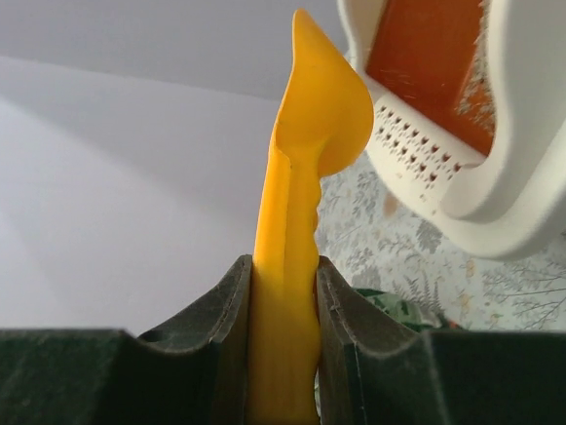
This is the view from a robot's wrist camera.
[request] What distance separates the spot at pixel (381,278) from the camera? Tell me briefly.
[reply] Close to 56.0cm.
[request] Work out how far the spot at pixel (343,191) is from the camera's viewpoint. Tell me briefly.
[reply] Estimated at 73.7cm.
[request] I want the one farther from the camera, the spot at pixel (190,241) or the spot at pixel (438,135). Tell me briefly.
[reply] Looks like the spot at pixel (190,241).
